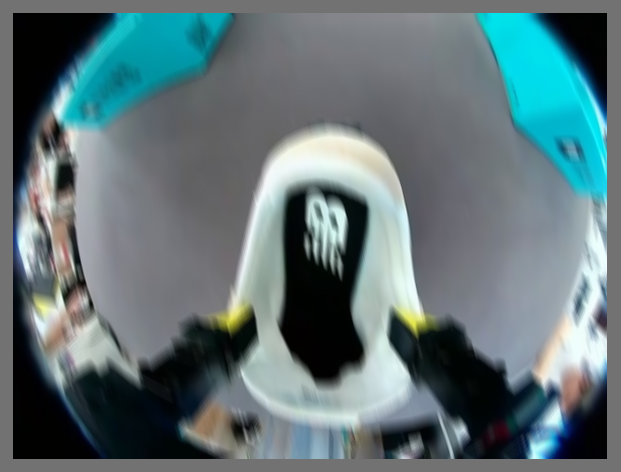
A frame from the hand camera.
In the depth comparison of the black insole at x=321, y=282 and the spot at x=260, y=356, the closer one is the spot at x=260, y=356.
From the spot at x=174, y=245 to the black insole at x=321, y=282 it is 8 inches.
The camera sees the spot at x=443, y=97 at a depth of 5 inches.
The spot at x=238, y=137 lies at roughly 6 inches from the camera.
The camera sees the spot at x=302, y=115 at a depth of 6 inches.
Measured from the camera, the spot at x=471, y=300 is 8 inches away.
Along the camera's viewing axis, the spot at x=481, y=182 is 6 inches out.
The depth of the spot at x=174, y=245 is 8 inches.
